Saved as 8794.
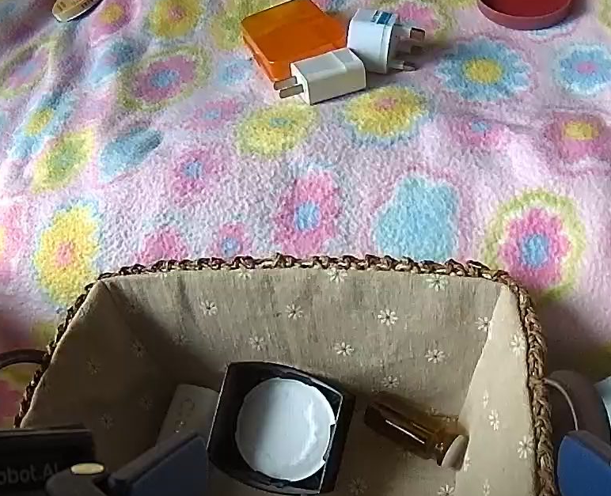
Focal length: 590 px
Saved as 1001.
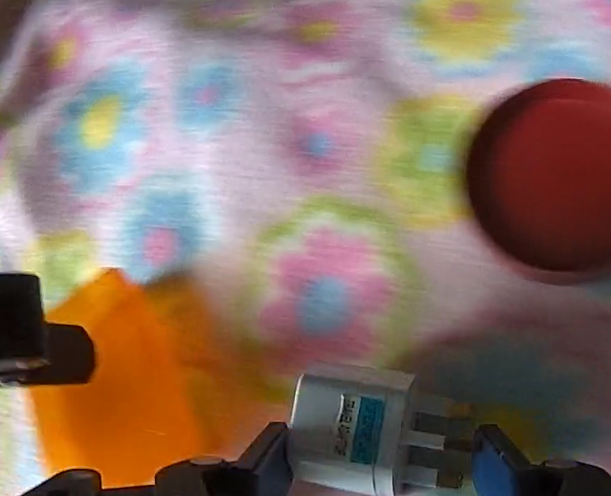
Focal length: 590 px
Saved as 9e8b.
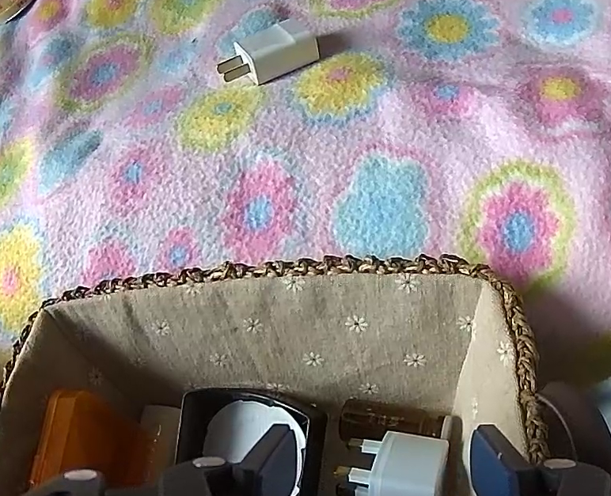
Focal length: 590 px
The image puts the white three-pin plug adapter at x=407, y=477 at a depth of 0.225 m.
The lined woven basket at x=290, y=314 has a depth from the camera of 0.250 m.
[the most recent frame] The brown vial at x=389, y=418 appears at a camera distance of 0.263 m.
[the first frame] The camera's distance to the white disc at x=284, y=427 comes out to 0.298 m.
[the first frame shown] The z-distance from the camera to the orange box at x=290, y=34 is 0.394 m.
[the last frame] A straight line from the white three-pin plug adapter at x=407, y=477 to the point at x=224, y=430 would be 0.096 m long.
